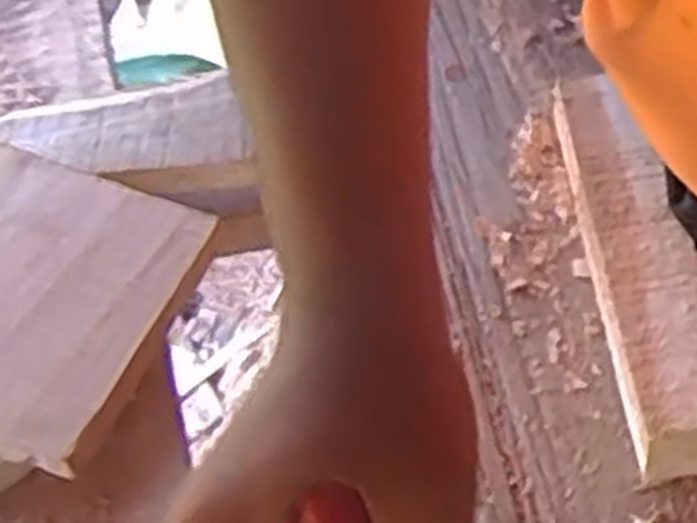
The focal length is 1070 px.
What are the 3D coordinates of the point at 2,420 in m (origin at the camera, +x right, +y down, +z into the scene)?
(-0.141, 0.067, 0.500)

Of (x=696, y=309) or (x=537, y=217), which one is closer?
(x=696, y=309)

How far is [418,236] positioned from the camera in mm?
314

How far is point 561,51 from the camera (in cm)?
66.1

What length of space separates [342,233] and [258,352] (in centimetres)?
39.9

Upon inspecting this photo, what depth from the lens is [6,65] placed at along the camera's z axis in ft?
2.359

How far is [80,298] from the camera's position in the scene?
53.4 centimetres

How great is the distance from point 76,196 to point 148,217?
3.9 centimetres

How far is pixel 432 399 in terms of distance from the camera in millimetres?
290

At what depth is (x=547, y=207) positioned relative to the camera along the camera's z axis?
583 mm

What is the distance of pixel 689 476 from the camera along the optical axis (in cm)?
47.0

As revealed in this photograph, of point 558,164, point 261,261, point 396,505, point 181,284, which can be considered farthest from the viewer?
point 261,261

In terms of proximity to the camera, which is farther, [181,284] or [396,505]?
[181,284]

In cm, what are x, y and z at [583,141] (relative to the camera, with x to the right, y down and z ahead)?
(12.6, -6.5, 56.4)

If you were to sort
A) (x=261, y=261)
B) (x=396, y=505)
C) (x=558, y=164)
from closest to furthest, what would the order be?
(x=396, y=505) < (x=558, y=164) < (x=261, y=261)

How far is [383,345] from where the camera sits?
0.962 feet

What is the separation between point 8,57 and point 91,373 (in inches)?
11.53

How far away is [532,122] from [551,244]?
9.2 cm

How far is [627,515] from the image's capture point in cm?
46.5

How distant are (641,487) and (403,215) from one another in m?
0.229

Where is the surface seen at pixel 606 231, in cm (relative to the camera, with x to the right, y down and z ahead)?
(12.9, -1.5, 52.3)

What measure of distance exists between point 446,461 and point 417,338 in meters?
0.035

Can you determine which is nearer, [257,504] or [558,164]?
[257,504]
